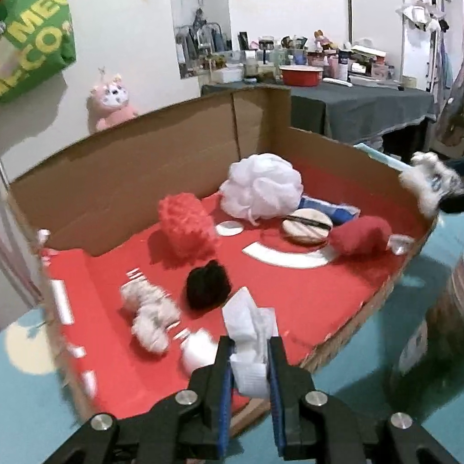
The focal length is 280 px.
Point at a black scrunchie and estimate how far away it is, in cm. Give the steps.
Pixel: (207, 284)
Opposite edges: (186, 293), (228, 278)
Apparent size = sqrt((228 - 186)^2 + (293 - 278)^2) = 45 px
Physical size ≈ 3.7 cm
Depth = focal length * physical size / apparent size = 280 * 3.7 / 45 = 23.0 cm
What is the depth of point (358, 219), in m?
0.267
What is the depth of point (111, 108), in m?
0.780
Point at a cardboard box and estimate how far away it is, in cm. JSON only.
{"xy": [98, 191], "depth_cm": 25.9}
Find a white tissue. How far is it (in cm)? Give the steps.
Pixel: (250, 325)
Opposite edges: (244, 287), (262, 398)
Apparent size = sqrt((262 - 244)^2 + (398 - 287)^2) = 112 px
Physical size ≈ 4.7 cm
Depth = focal length * physical size / apparent size = 280 * 4.7 / 112 = 11.8 cm
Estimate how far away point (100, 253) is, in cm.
29.8
